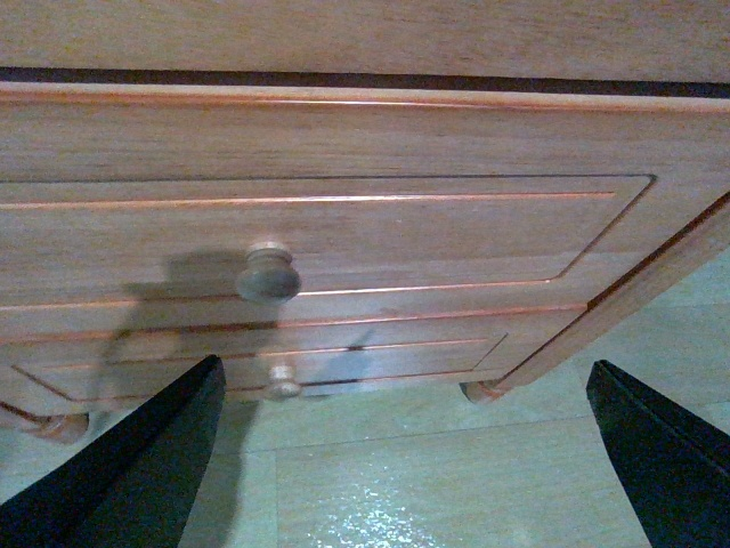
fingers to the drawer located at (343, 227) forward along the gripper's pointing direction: 68mm
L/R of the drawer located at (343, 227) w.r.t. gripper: Left
